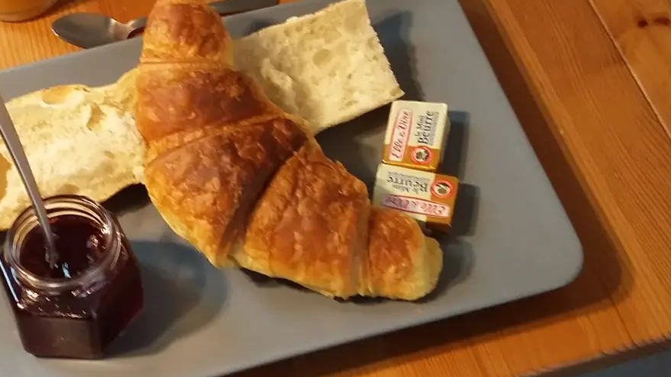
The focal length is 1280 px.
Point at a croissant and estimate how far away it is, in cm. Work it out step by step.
Pixel: (259, 172)
Edge pixels: (141, 57), (415, 298)
Size in pixels = sqrt((415 - 141)^2 + (298 - 57)^2) = 365 px
Real size: about 15.9 cm
Depth = focal length * real size / size in pixels = 1280 * 15.9 / 365 = 55.8 cm
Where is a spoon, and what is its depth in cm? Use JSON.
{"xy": [123, 30], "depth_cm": 66.5}
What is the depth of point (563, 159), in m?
0.618
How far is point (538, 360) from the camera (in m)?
0.563
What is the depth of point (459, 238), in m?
0.579
